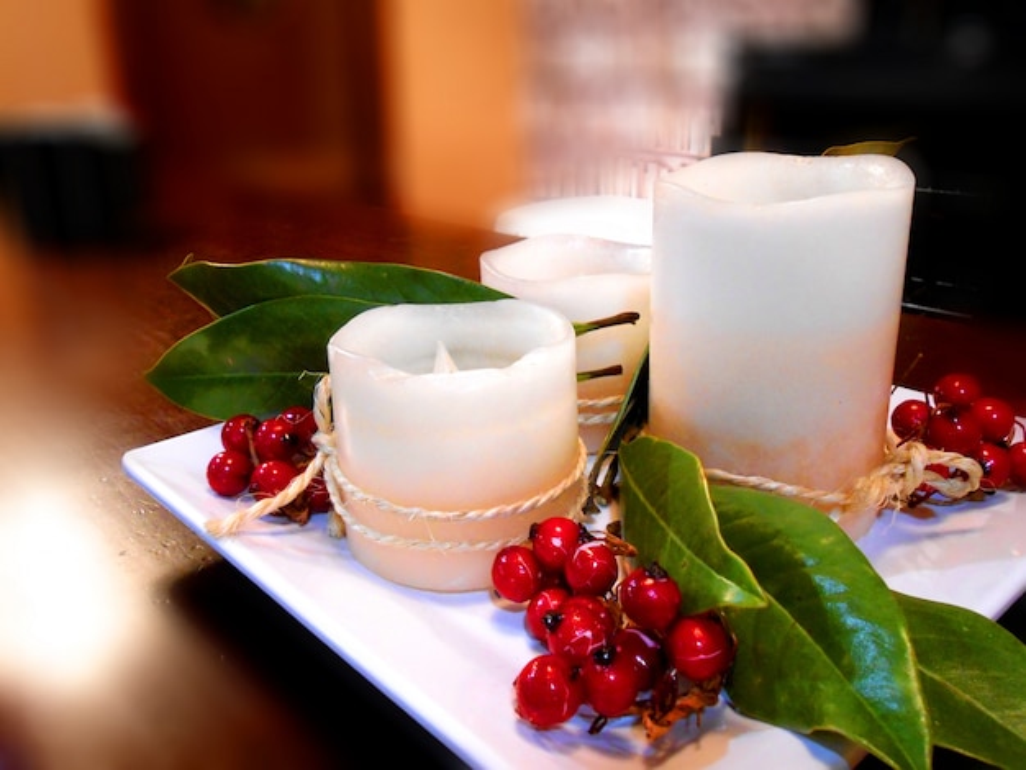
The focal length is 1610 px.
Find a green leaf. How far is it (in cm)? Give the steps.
Pixel: (320, 282)
Edges: (169, 276), (503, 295)
Apparent size = sqrt((503 - 169)**2 + (295 - 276)**2) = 335 px
Physical size ~ 10.8 cm
Distance from the camera = focal length * physical size / apparent size = 1610 * 10.8 / 335 = 51.9 cm
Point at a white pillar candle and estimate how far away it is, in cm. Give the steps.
Pixel: (777, 313)
Edges: (764, 474), (790, 156)
Apparent size = sqrt((790 - 764)**2 + (474 - 156)**2) = 319 px
Physical size ~ 9.2 cm
Distance from the camera = focal length * physical size / apparent size = 1610 * 9.2 / 319 = 46.4 cm
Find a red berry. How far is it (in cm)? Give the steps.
Pixel: (548, 692)
Edges: (540, 728), (556, 656)
Apparent size = sqrt((556 - 540)**2 + (728 - 656)**2) = 74 px
Physical size ~ 1.8 cm
Distance from the camera = focal length * physical size / apparent size = 1610 * 1.8 / 74 = 39.2 cm
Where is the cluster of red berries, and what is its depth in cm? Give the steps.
Pixel: (607, 633)
Edges: (500, 551), (705, 706)
Apparent size = sqrt((705 - 500)**2 + (706 - 551)**2) = 257 px
Physical size ~ 6.5 cm
Distance from the camera = focal length * physical size / apparent size = 1610 * 6.5 / 257 = 40.7 cm
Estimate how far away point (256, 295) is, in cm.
52.5
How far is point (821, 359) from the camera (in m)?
0.463
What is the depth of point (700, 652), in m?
0.402
